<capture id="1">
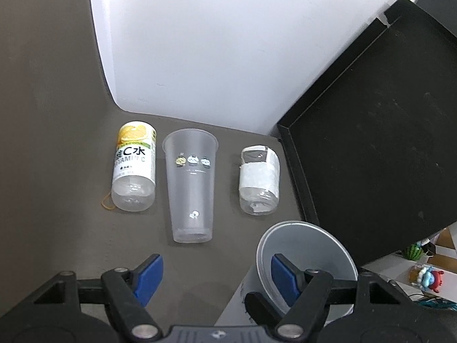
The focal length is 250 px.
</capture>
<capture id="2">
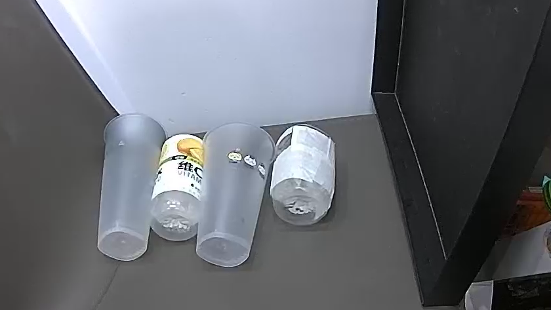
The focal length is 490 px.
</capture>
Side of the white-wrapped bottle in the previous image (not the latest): left.
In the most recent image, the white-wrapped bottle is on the left.
